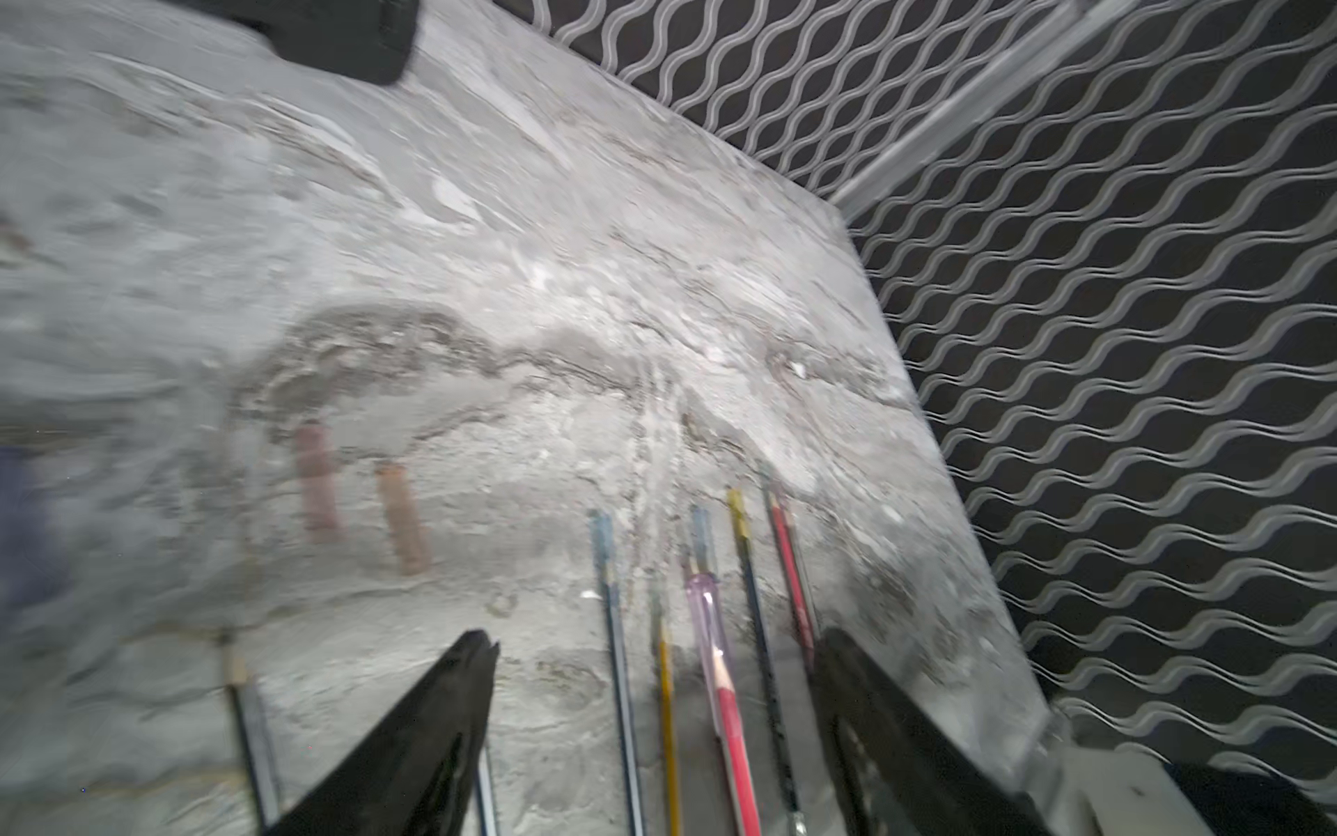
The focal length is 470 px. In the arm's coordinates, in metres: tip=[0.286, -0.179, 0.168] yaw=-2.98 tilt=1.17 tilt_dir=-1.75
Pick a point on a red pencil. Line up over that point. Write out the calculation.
Red pencil: pixel (730, 723)
Where the gripper would land: (434, 692)
Error right in the picture ≈ 0.168 m
Error up in the picture ≈ -0.010 m
Picture right, in the arm's axes = (cos(yaw), sin(yaw)) = (cos(-2.98), sin(-2.98)) = (-0.987, -0.161)
Picture up, in the arm's axes = (-sin(yaw), cos(yaw)) = (0.161, -0.987)
Move = error right × picture right + error up × picture up = 0.168 × (-0.987, -0.161) + (-0.010) × (0.161, -0.987) = (-0.167, -0.017) m
Goal = tip + move = (0.286, -0.179) + (-0.167, -0.017) = (0.119, -0.196) m
Distance to move = √((-0.167)² + (-0.017)²) = 0.168 m
Lined up before moving (within 0.02 m)? 0.168 ≥ 0.02, so no
